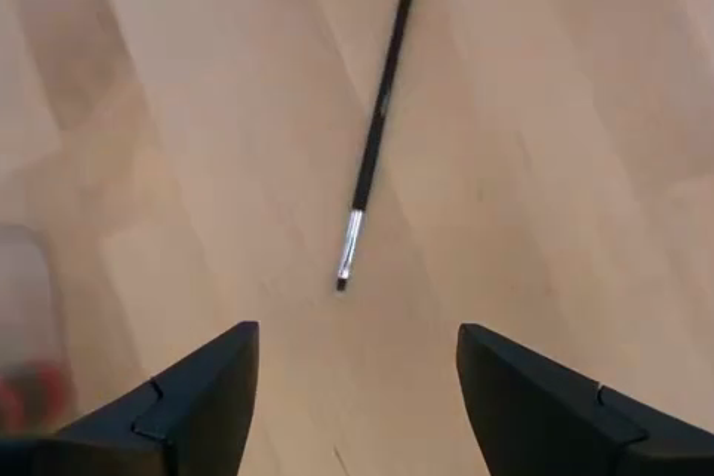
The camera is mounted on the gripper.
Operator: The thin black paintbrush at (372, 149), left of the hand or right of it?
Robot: Confirmed: right.
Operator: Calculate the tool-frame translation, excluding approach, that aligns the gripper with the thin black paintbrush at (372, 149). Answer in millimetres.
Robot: It's 16 millimetres to the right and 29 millimetres up.
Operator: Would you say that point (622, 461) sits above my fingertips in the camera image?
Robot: No.
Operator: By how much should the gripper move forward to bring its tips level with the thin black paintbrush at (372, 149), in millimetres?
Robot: 122 millimetres.
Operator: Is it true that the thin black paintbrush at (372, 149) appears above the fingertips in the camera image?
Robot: Yes.
